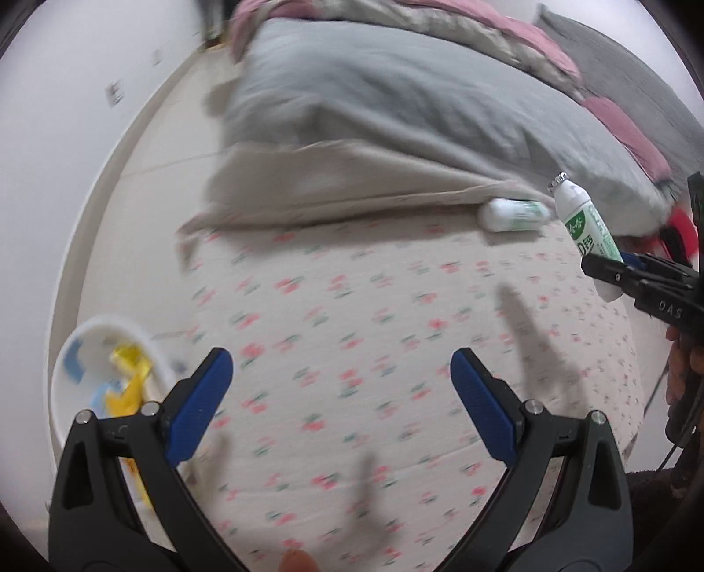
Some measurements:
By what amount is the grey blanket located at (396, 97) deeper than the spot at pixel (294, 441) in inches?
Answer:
around 1.2 inches
